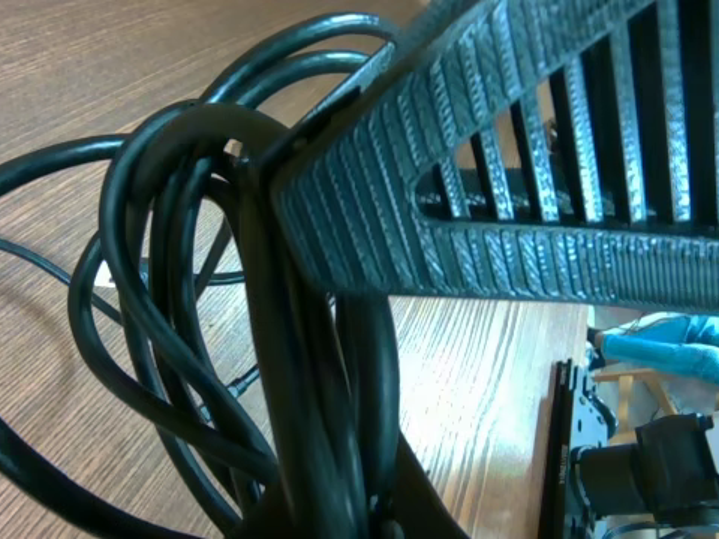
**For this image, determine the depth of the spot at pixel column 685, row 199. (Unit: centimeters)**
6.0

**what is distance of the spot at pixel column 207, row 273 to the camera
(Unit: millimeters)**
316

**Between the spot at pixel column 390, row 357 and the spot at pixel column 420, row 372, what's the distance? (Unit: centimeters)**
37.4

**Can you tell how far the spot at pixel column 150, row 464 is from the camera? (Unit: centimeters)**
26.7

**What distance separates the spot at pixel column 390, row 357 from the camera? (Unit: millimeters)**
73

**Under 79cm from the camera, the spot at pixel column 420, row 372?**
Yes.

